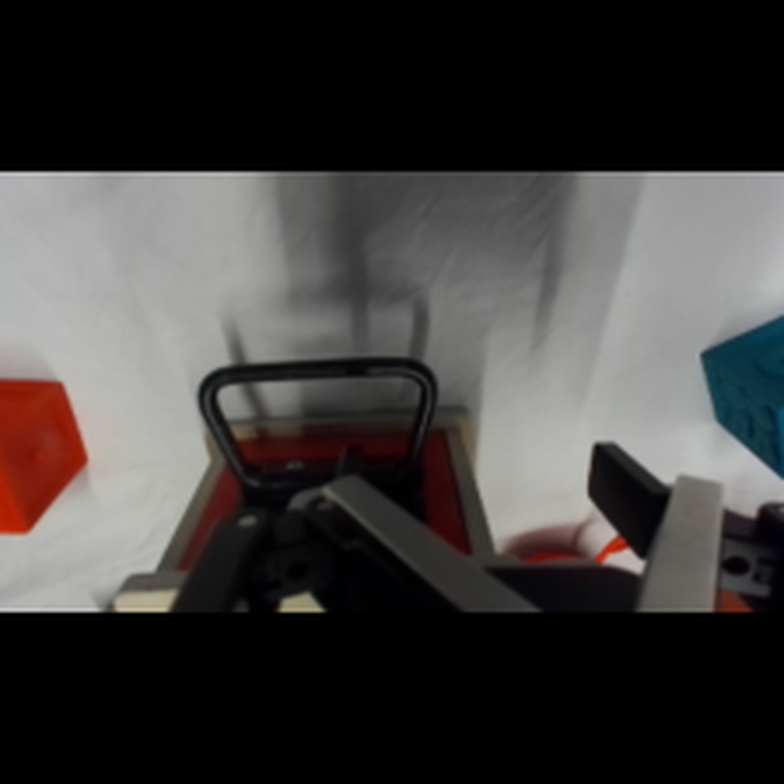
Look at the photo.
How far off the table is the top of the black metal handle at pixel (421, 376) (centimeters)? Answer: 5.7
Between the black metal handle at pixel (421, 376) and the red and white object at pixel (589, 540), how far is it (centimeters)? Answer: 22.1
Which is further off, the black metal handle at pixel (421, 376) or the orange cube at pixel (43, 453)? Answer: orange cube
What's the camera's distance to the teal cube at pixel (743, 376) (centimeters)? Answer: 21.8
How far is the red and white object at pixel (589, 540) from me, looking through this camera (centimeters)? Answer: 31.3
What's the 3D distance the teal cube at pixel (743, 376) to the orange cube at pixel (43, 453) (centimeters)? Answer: 36.5
